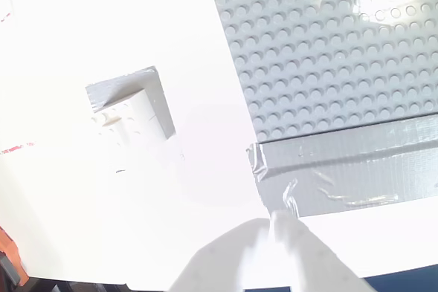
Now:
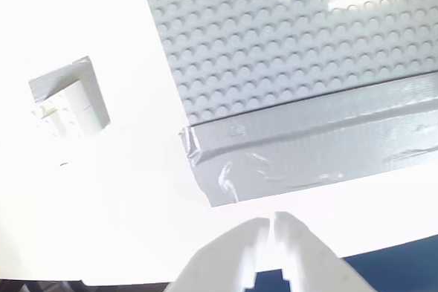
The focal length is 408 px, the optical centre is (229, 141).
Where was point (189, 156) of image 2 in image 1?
[254, 172]
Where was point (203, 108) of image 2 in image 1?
[273, 126]
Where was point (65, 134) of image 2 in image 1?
[129, 145]
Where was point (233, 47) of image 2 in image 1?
[306, 70]
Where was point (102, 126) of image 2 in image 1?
[166, 137]
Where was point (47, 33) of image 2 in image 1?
[109, 39]
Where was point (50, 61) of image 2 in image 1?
[112, 68]
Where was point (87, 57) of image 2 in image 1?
[153, 67]
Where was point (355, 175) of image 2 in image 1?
[410, 197]
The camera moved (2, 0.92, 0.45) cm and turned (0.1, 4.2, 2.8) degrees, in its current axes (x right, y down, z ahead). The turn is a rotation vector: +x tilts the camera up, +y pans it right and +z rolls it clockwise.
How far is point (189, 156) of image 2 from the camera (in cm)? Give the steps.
Same point in image 1: (254, 172)
Lens distortion: small
Corrected for the turn = (254, 172) rotated by (-0.1, -4.2, -2.8) degrees = (226, 172)
Parallax in x = 226 - 189 = 37 px
Pixels from centre = 226 - 229 = -3 px
Depth = (focal length * move right - pixels from centre * move ahead) / parallax = (408 * 2 - (-3) * 0.45) / 37 = (816 - (-1.35)) / 37 = 817.35 / 37 = 22.1 cm
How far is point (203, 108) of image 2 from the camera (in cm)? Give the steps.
Same point in image 1: (273, 126)
Lens distortion: small
Corrected for the turn = (273, 126) rotated by (-0.1, -4.2, -2.8) degrees = (242, 125)
Parallax in x = 242 - 203 = 39 px
Pixels from centre = 242 - 229 = 13 px
Depth = (focal length * move right - pixels from centre * move ahead) / parallax = (408 * 2 - 13 * 0.45) / 39 = (816 - 5.85) / 39 = 810.15 / 39 = 20.8 cm
